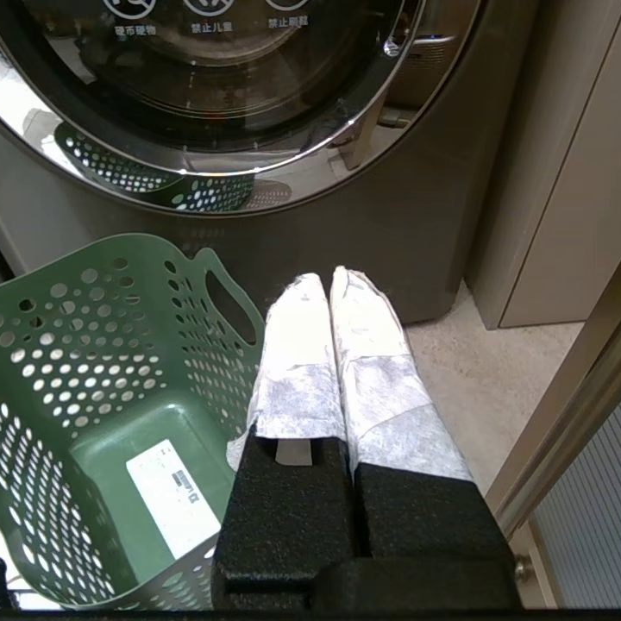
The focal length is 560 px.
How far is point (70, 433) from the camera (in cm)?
76.7
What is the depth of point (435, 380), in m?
0.838
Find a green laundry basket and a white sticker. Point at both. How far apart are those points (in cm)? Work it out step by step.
Green laundry basket: at (101, 363), depth ~ 74.1 cm
White sticker: at (173, 498), depth ~ 73.9 cm
Offset across the image ~ 20.3 cm
Depth offset = 74.1 - 73.9 = 0.2 cm
Distance = sqrt(offset across the image**2 + depth offset**2) = sqrt(20.3**2 + 0.2**2) = 20.3 cm
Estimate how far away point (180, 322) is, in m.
0.724
